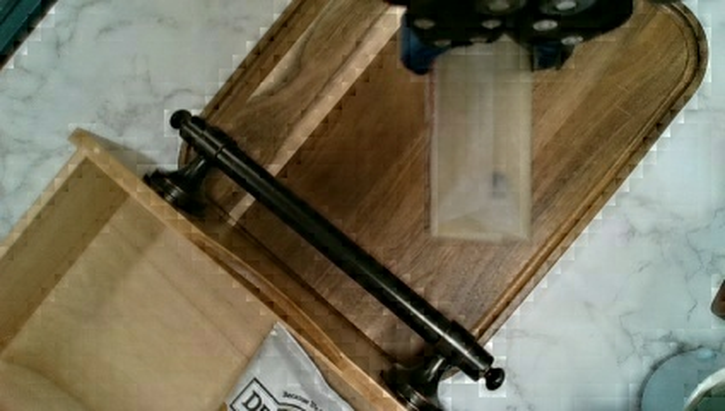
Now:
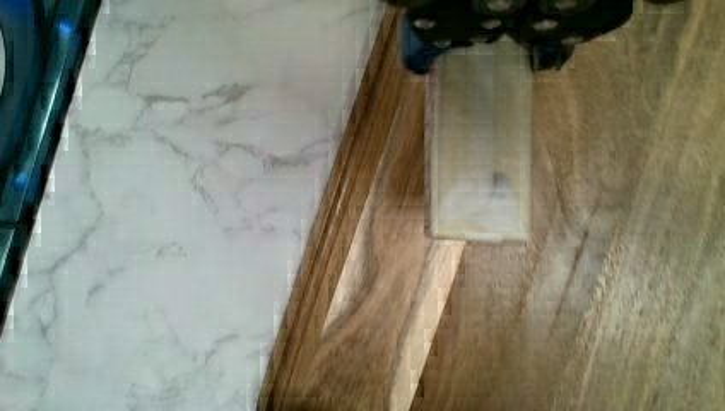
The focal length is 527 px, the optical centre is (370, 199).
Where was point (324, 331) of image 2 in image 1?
[249, 99]
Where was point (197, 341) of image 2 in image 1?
[163, 85]
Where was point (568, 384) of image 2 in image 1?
[387, 177]
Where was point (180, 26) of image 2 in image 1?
out of view
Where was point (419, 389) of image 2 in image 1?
[296, 153]
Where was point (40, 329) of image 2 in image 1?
[57, 43]
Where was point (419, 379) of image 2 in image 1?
[298, 147]
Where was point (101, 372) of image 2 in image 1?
[89, 84]
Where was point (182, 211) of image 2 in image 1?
out of view
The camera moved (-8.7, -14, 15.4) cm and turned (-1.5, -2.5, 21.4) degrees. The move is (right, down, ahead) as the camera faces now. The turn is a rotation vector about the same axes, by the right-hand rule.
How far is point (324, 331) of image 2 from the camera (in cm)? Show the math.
In image 1: (249, 99)
Lens distortion: small
With the camera's turn undone = (249, 99) rotated by (1.5, 2.5, -21.4) degrees = (242, 133)
Shift in y = 133 - 331 = -198 px
Pixels from centre = 133 - 199 = -66 px
Depth = (focal length × move down - pixels from centre × move ahead) / shift = (527 × (-14) - (-66) × 15.4) / (-198) = (-7378 - (-1016.4)) / (-198) = -6361.6 / (-198) = 32.1 cm
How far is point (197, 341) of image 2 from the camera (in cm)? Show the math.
In image 1: (163, 85)
Lens distortion: small
With the camera's turn undone = (163, 85) rotated by (1.5, 2.5, -21.4) degrees = (159, 151)
Shift in y = 151 - 341 = -190 px
Pixels from centre = 151 - 199 = -48 px
Depth = (focal length × move down - pixels from centre × move ahead) / shift = (527 × (-14) - (-48) × 15.4) / (-190) = (-7378 - (-739.2)) / (-190) = -6638.8 / (-190) = 34.9 cm
